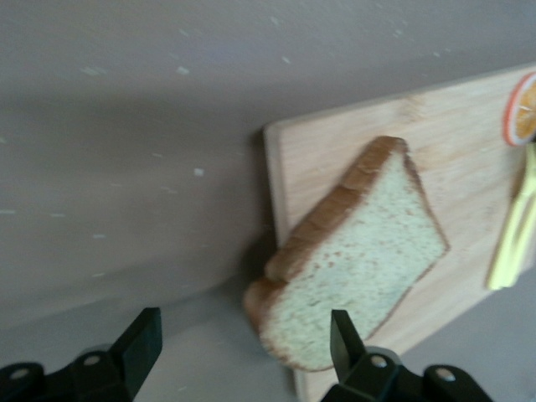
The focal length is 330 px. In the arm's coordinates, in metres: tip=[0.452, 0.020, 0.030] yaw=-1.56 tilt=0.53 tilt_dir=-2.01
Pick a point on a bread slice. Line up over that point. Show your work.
Bread slice: pixel (356, 255)
Where the gripper would land: (220, 280)
Offset right in the picture ~ 0.075 m
Offset up in the picture ~ 0.015 m
Picture right, in the arm's axes = (cos(yaw), sin(yaw)) = (cos(-1.56), sin(-1.56)) = (0.011, -1.000)
Picture up, in the arm's axes = (-sin(yaw), cos(yaw)) = (1.000, 0.011)
Move = offset right * picture right + offset up * picture up = 0.075 * (0.011, -1.000) + 0.015 * (1.000, 0.011) = (0.016, -0.075) m
New position = tip + move = (0.452, 0.020) + (0.016, -0.075) = (0.468, -0.055) m
Distance to move = sqrt(0.016**2 + (-0.075)**2) = 0.077 m
Lined up before the move (within 0.02 m)? 0.077 >= 0.02, so no
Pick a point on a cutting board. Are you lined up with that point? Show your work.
Cutting board: pixel (449, 125)
Where the gripper would land: (220, 280)
Offset right in the picture ~ 0.170 m
Offset up in the picture ~ 0.085 m
Picture right, in the arm's axes = (cos(yaw), sin(yaw)) = (cos(-1.56), sin(-1.56)) = (0.011, -1.000)
Picture up, in the arm's axes = (-sin(yaw), cos(yaw)) = (1.000, 0.011)
Move = offset right * picture right + offset up * picture up = 0.170 * (0.011, -1.000) + 0.085 * (1.000, 0.011) = (0.087, -0.169) m
New position = tip + move = (0.452, 0.020) + (0.087, -0.169) = (0.539, -0.149) m
Distance to move = sqrt(0.087**2 + (-0.169)**2) = 0.190 m
Lined up (within 0.02 m)? 0.190 >= 0.02, so no
